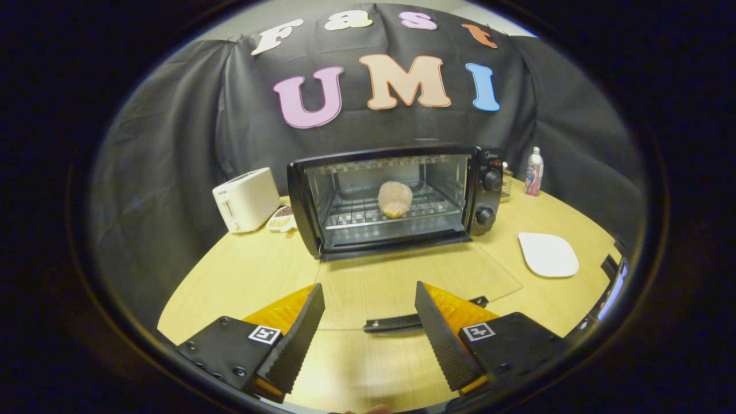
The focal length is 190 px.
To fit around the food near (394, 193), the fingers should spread 55 millimetres.
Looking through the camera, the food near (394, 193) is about 295 millimetres away.
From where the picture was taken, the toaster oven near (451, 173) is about 336 millimetres away.
